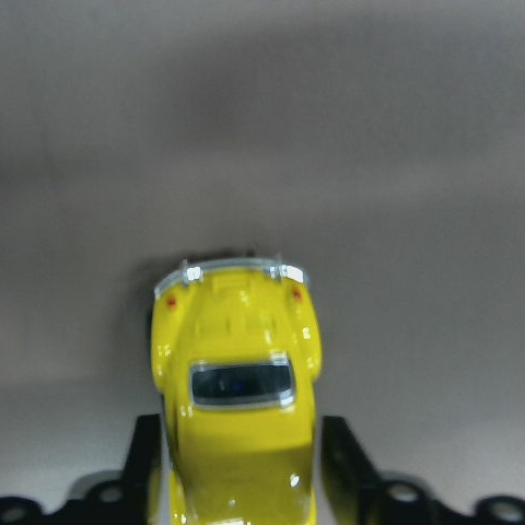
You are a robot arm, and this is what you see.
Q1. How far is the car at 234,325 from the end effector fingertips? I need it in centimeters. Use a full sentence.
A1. The car at 234,325 sits 5.0 centimeters from the gripper's fingertips.

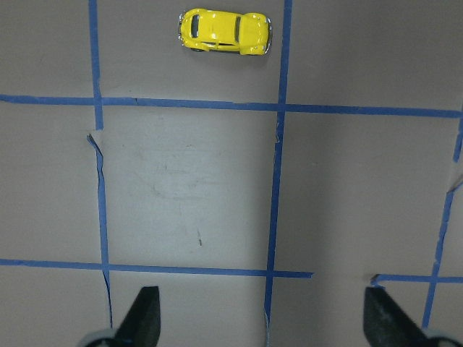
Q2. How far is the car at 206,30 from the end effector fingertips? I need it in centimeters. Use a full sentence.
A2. The car at 206,30 sits 32.5 centimeters from the gripper's fingertips.

